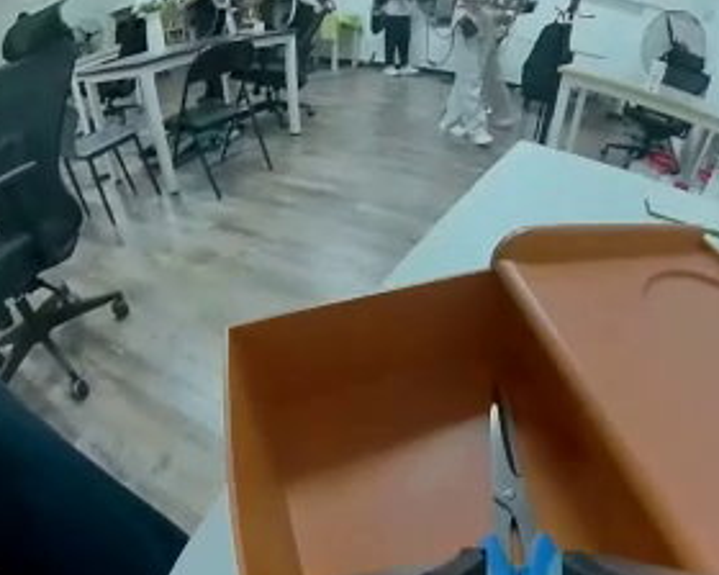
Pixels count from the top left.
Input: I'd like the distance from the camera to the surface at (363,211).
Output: It's 2.10 m away.
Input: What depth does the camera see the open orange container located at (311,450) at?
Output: Somewhere near 0.18 m.
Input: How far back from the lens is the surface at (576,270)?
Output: Roughly 0.16 m from the viewpoint.
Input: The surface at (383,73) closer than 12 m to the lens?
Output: Yes
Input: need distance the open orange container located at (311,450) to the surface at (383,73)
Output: The distance is about 5.67 m.
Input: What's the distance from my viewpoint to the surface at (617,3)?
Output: Estimated at 3.33 m.
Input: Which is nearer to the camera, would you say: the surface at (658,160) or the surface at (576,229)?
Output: The surface at (576,229), I think.
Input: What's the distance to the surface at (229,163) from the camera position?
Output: Roughly 2.74 m.
